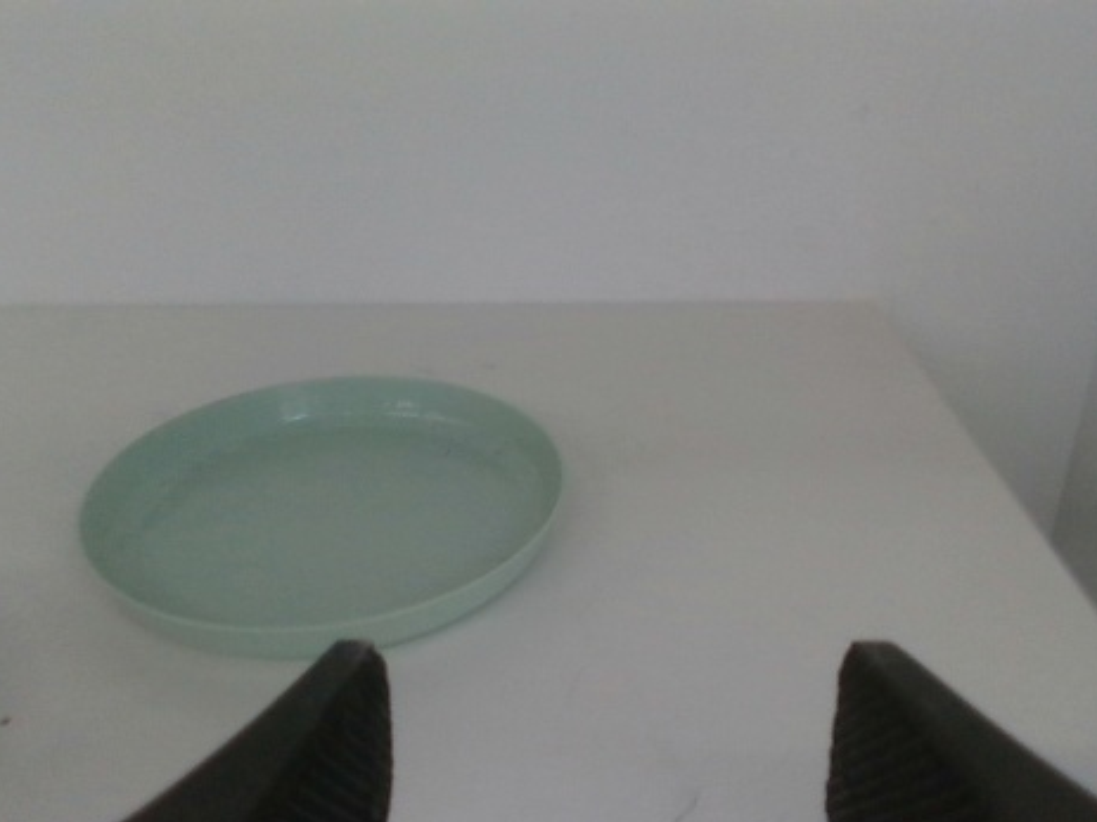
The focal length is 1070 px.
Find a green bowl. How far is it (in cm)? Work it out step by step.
Position in the image: (321, 512)
Edges: (89, 555), (561, 477)
Apparent size = sqrt((561 - 89)^2 + (555 - 477)^2) = 478 px
True size: about 18.4 cm
Distance from the camera = focal length * true size / apparent size = 1070 * 18.4 / 478 = 41.2 cm
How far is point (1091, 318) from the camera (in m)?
0.656
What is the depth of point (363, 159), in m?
0.605
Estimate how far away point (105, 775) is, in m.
0.324
